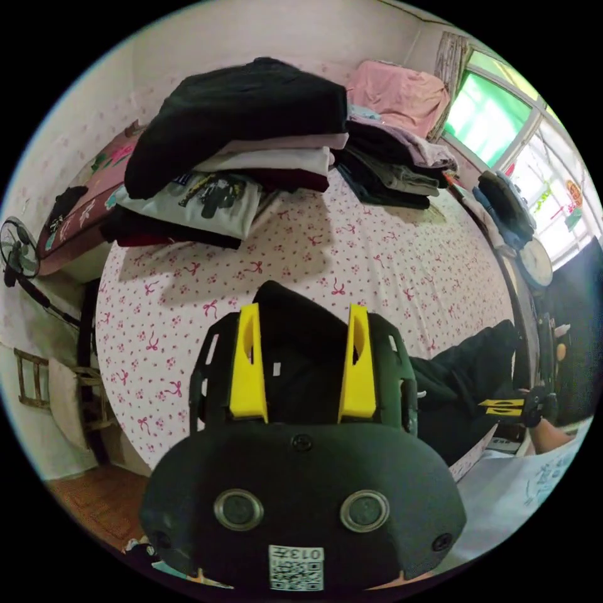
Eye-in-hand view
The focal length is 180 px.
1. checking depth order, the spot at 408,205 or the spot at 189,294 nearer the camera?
spot at 189,294
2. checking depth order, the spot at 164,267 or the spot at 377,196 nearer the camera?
spot at 164,267
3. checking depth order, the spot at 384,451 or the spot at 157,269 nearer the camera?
spot at 384,451
